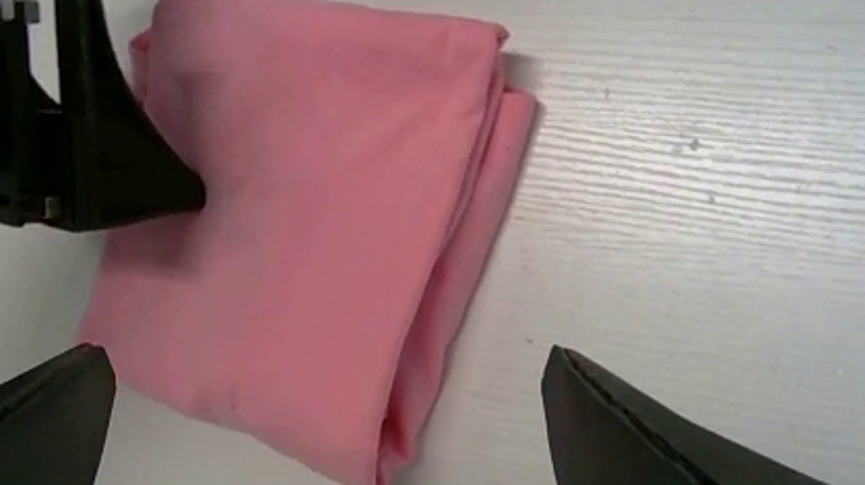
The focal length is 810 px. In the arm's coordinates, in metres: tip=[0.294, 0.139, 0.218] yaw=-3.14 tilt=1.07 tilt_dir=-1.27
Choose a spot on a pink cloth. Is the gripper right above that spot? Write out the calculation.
Pink cloth: at (356, 137)
Where the gripper would land: (584, 369)
Gap right in the image: about -0.088 m
Gap up in the image: about 0.099 m
Image right, in the arm's axes = (cos(yaw), sin(yaw)) = (cos(-3.14), sin(-3.14)) = (-1.000, -0.002)
Image up, in the arm's axes = (-sin(yaw), cos(yaw)) = (0.002, -1.000)
Move = gap right * image right + gap up * image up = -0.088 * (-1.000, -0.002) + 0.099 * (0.002, -1.000) = (0.088, -0.099) m
Target = tip + move = (0.294, 0.139) + (0.088, -0.099) = (0.382, 0.040) m
Length of the move = sqrt(0.088^2 + (-0.099)^2) = 0.132 m
Lined up (within 0.02 m)? 0.132 >= 0.02, so no
